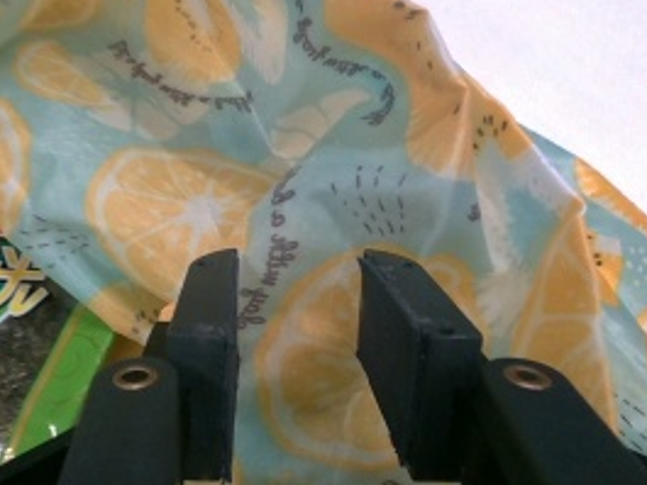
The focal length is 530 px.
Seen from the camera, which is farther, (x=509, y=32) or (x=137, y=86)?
(x=509, y=32)

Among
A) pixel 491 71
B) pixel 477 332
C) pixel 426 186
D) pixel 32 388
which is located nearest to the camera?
pixel 477 332

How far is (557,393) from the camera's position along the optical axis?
0.229 feet

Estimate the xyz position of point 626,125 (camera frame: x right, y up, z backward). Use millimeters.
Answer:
(110, 43, -211)

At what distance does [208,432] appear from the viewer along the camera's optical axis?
0.235 feet

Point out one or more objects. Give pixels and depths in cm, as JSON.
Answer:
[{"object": "cloth", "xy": [289, 254], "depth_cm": 9.2}]

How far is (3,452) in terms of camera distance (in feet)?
0.374

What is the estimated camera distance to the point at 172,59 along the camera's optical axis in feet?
0.443

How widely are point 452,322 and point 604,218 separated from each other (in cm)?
10.0

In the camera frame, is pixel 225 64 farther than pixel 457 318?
Yes

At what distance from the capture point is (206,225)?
0.114m

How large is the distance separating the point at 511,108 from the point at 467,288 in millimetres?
126

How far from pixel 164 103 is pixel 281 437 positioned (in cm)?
8.7

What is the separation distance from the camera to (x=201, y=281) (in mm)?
85

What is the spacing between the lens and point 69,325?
0.128m

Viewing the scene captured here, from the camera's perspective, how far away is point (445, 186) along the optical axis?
0.324 ft

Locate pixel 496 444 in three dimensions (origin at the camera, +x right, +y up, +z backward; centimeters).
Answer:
(2.0, -2.4, -6.5)
